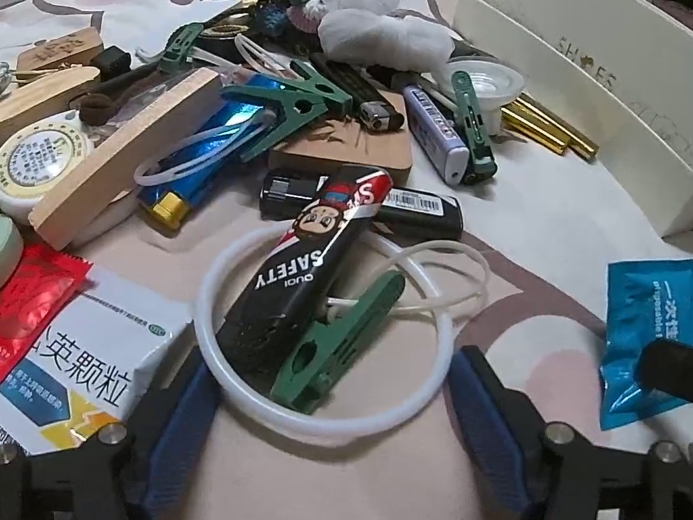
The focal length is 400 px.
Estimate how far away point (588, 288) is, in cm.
14.8
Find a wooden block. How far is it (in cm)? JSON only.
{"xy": [184, 107], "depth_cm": 14.7}
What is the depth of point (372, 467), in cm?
9.7
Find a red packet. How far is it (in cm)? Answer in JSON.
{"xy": [27, 297], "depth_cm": 11.0}
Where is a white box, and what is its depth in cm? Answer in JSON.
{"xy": [586, 12], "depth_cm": 20.9}
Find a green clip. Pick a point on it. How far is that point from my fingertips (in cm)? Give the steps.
Where the fingertips would meet: pixel (331, 354), depth ≈ 13.1 cm
Green clip: pixel (330, 348), depth ≈ 11.0 cm
Ahead = object depth − fingertip depth = 11.0 − 13.1 = -2.1 cm
Right of the fingertips ≈ 0.0 cm
Down from the fingertips ≈ -0.7 cm
Distance = √(ahead² + right² + down²) = √((-2.1)² + 0.0² + (-0.7)²) = 2.2 cm
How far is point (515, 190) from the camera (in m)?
0.19
